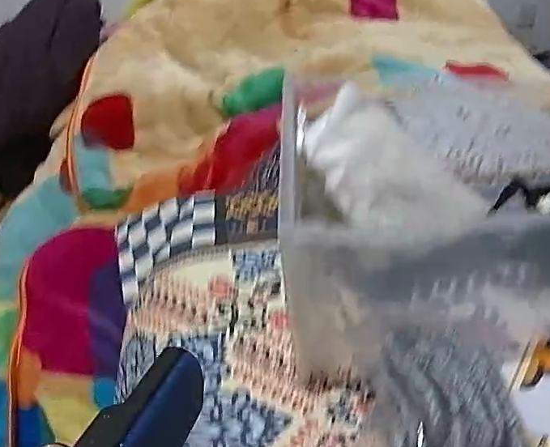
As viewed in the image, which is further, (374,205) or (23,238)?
(23,238)

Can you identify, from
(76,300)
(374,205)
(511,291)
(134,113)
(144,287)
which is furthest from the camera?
(134,113)

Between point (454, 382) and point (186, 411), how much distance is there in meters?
0.09

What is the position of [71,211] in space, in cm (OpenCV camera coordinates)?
(-24.5, -1.3, 56.0)

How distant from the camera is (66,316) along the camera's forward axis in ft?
1.42

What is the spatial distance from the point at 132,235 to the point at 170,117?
34.9 centimetres

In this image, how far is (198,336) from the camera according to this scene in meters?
0.23

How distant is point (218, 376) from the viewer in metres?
0.21

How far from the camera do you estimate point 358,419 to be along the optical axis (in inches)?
7.19

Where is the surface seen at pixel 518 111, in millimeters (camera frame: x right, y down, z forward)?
(201, -96, 375)

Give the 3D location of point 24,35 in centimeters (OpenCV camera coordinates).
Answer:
(-47.0, -32.3, 77.3)

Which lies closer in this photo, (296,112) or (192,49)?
(296,112)

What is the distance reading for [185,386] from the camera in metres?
0.10

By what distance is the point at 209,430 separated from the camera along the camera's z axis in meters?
0.18

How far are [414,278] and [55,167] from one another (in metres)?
0.58

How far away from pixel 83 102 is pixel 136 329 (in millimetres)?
531

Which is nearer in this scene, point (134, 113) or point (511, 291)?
point (511, 291)

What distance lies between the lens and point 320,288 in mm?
170

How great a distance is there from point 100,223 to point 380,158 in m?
0.35

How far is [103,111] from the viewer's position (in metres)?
0.66

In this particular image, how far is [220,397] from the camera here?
0.20 meters

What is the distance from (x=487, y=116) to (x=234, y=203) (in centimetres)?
22.0

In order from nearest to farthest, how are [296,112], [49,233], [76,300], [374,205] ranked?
1. [374,205]
2. [296,112]
3. [76,300]
4. [49,233]
